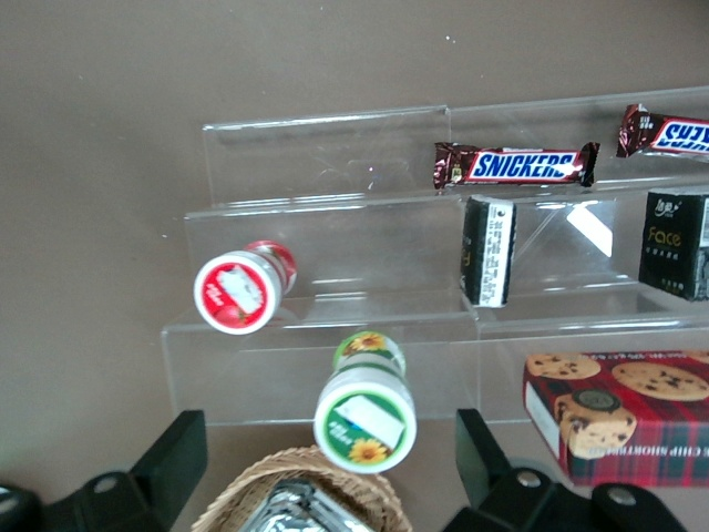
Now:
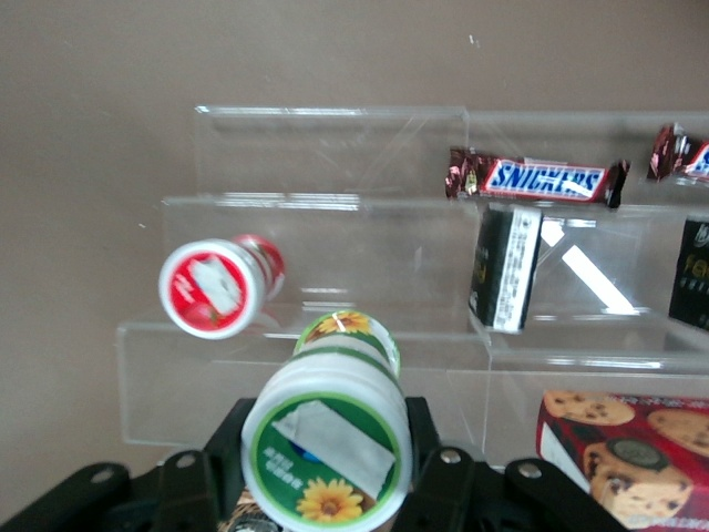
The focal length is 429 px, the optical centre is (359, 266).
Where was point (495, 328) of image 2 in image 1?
[481, 305]
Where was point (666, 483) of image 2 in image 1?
[616, 421]
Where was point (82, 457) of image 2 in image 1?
[133, 444]
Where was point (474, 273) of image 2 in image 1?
[462, 257]
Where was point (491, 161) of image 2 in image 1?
[472, 154]
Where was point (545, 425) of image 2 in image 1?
[528, 383]
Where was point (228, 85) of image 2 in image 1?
[229, 103]
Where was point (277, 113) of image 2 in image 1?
[276, 125]
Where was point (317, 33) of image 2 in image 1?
[305, 47]
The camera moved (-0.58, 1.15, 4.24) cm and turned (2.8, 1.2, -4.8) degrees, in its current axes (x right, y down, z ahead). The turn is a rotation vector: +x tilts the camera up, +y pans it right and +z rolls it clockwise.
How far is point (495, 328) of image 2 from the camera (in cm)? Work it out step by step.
Match in image 1: (481, 305)
Lens distortion: small
With the camera's turn undone = (481, 305) rotated by (-2.8, -1.2, 4.8) degrees = (468, 336)
Shift in x = 468 − 495 = -27 px
Pixels from centre = 468 − 359 = 109 px
Depth = (focal length × move right − pixels from centre × move ahead) / shift = (429 × (-0.58) − 109 × 4.24) / (-27) = (-248.82 − 462.16) / (-27) = -710.98 / (-27) = 26.3 cm
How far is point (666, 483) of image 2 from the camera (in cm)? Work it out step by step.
Match in image 1: (616, 421)
Lens distortion: small
With the camera's turn undone = (616, 421) rotated by (-2.8, -1.2, 4.8) degrees = (594, 464)
Shift in x = 594 − 666 = -72 px
Pixels from centre = 594 − 359 = 235 px
Depth = (focal length × move right − pixels from centre × move ahead) / shift = (429 × (-0.58) − 235 × 4.24) / (-72) = (-248.82 − 996.4) / (-72) = -1245.22 / (-72) = 17.3 cm
